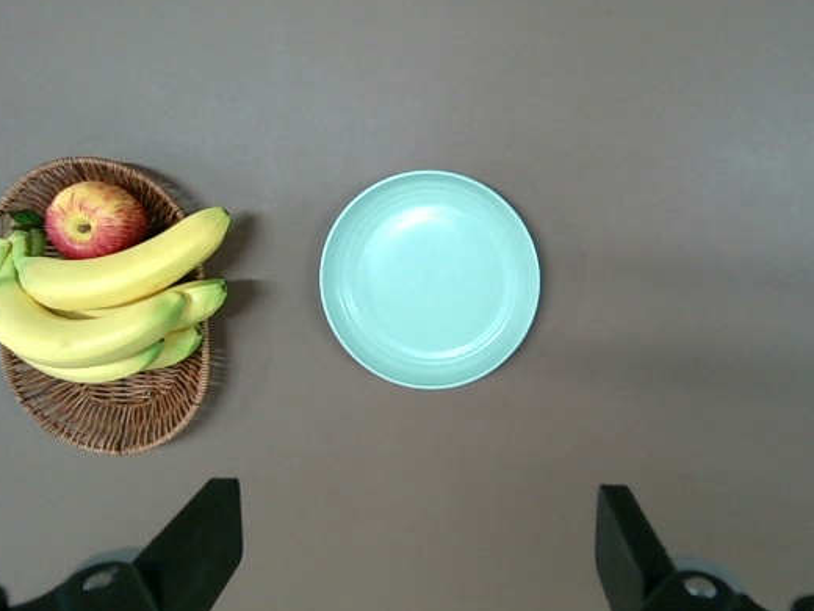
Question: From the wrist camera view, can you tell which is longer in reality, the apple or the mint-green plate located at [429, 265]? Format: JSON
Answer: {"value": "mint-green plate"}

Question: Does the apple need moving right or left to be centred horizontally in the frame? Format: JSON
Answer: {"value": "right"}

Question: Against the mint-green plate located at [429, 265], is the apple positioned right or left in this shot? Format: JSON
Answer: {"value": "left"}

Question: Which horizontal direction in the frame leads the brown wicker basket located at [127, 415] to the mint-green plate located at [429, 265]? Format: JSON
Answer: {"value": "right"}

